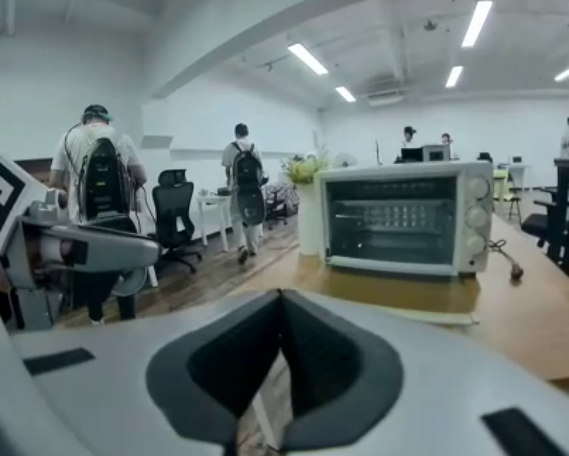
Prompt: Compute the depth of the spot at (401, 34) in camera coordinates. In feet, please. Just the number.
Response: 8.3

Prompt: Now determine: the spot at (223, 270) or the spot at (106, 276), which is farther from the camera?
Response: spot at (223, 270)

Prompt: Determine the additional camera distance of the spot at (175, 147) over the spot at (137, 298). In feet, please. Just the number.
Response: 2.8

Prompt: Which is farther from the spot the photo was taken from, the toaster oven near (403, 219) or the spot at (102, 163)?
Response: spot at (102, 163)

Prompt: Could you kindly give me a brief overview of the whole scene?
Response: The photo shows a bright, white-walled room with ceiling lights, desks and office chairs, seen from above a gripper. An appliance with a glass front and knobs sits on a wooden table beside a plant. Several people are in the room, including two with their backs to the camera who are wearing packs.

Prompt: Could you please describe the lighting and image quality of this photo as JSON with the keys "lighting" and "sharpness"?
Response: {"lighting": "bright indoor ceiling lights", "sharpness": "slightly soft"}

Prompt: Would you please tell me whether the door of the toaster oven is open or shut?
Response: It is shut.

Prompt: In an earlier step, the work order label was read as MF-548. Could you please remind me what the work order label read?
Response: MF-548

